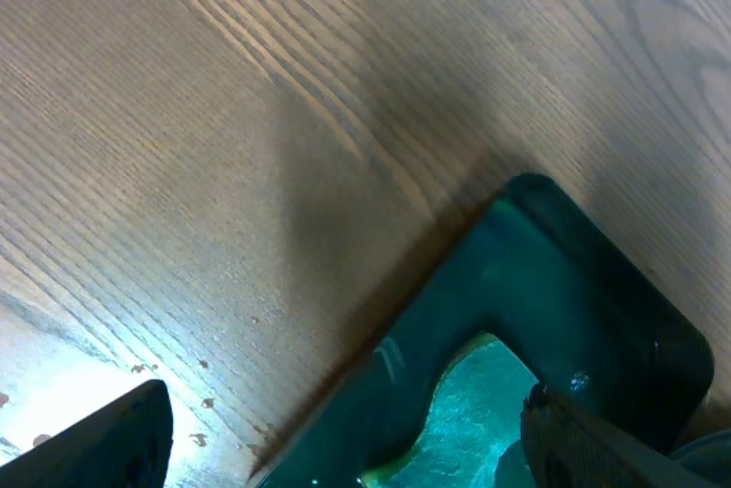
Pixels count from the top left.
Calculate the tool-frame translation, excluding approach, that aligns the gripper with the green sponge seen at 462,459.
Shift 6.5 cm to the right and 14.5 cm down.

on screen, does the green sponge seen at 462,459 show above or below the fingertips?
The green sponge seen at 462,459 appears below the fingertips in the photo.

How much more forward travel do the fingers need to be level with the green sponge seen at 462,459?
That'd be 10.2 cm.

